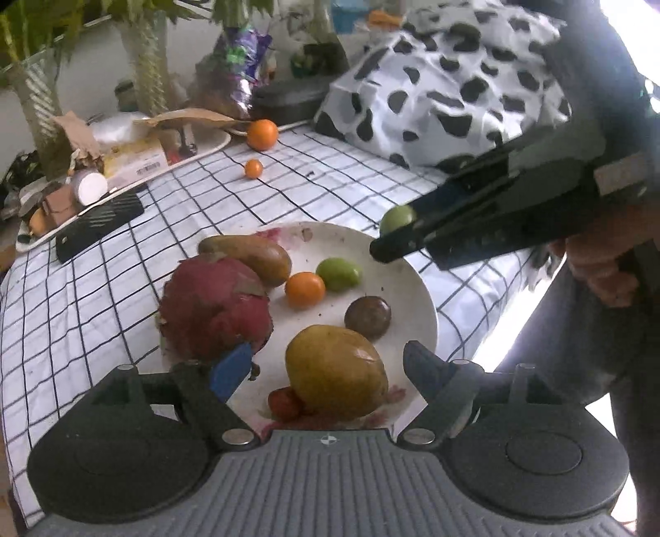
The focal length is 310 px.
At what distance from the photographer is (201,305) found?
0.16m

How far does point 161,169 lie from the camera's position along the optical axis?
41.0 cm

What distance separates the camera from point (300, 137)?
1.637 ft

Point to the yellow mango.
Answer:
(336, 372)

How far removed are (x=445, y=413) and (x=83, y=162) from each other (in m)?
0.55

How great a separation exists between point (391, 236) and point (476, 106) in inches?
18.14

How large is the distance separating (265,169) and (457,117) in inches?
11.74

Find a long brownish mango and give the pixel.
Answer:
(248, 258)

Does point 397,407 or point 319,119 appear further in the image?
point 319,119

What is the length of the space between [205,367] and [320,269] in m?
0.16

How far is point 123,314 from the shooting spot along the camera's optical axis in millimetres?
243

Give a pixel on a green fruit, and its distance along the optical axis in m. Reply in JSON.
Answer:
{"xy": [338, 274], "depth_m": 0.244}

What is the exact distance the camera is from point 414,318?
0.22 m

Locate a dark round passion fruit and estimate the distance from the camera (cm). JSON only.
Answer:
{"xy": [367, 316], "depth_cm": 21.5}

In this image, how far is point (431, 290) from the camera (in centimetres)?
26.4

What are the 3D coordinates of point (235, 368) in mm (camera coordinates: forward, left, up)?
(113, 36, -37)

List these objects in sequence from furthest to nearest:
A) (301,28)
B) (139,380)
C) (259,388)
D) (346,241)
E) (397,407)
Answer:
(301,28) → (346,241) → (259,388) → (397,407) → (139,380)

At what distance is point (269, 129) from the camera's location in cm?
44.4

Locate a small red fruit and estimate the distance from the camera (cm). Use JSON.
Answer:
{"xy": [285, 403], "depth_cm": 17.5}

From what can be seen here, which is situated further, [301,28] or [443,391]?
[301,28]

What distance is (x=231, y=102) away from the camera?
48.1 cm

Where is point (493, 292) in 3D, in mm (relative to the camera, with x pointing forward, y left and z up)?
(268, -162, -17)

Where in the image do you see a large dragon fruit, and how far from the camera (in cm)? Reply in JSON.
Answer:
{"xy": [215, 308], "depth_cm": 16.2}
